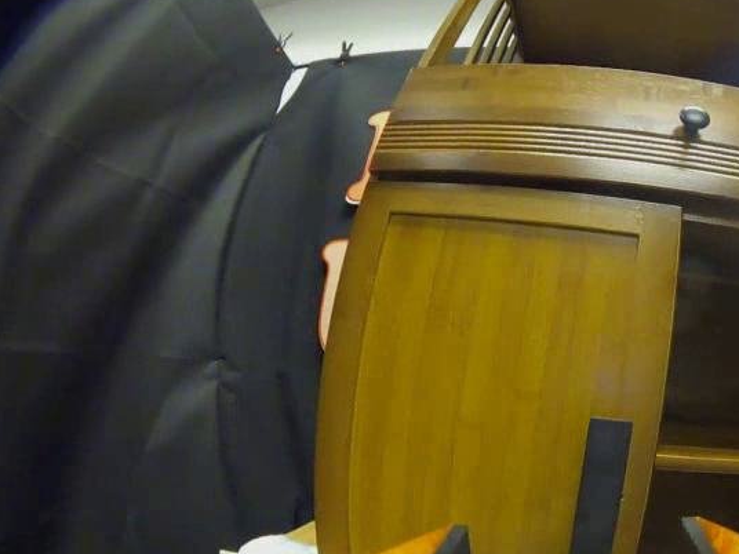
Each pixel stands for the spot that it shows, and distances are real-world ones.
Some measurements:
**Say how far the spot at pixel x=501, y=152 is from the spot at pixel x=499, y=207.**
2.4 in

**Distance of the spot at pixel x=499, y=207 from the lens?**
14.1 in

**I want to know how far the spot at pixel x=399, y=80 is from the camera.**
45.2 in

**Tell me the distance between the camera and the spot at pixel x=359, y=495.**
14.1 in

